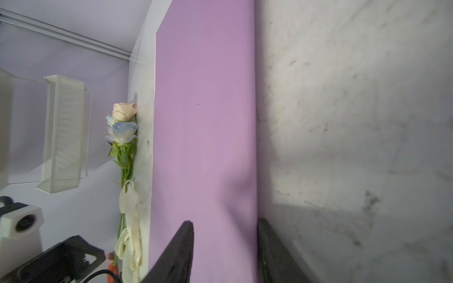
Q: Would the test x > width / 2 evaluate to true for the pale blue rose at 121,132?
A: No.
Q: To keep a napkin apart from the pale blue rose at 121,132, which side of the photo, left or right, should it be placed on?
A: Right.
